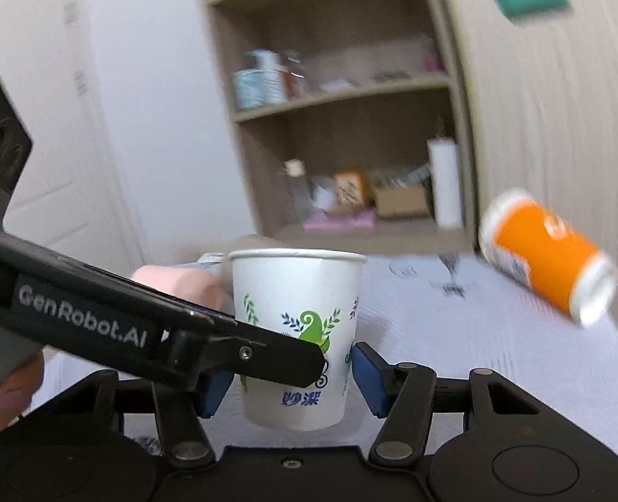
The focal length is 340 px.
Q: Estimate the distance from the camera to point (211, 80). [centimeters] Number only.
A: 106.0
Q: farther from camera: point (267, 141) than point (489, 88)?
A: Yes.
Q: How far is point (293, 172) from where the picture was taken in centimeters? Number only.
A: 85.9
Q: Camera-to-point (521, 51) range in centimeters? Number only.
A: 40.9
Q: Tell me how far into the scene point (148, 41) sits, measured from the camera. [centimeters] Number only.
A: 105.8
